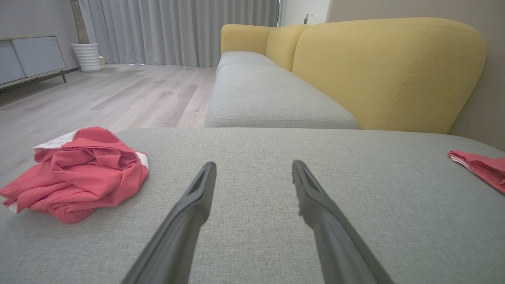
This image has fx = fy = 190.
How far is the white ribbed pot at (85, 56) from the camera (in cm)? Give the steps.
Real span ≈ 28.7 cm
Edges: (77, 58), (99, 54)
Apparent span = √((99 − 77)² + (58 − 54)²) = 22 px
Distance from the camera = focal length × real span ÷ apparent span = 190 × 28.7 ÷ 22 = 247.9 cm
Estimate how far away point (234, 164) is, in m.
0.33
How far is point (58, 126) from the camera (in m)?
1.21
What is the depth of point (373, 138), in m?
0.46
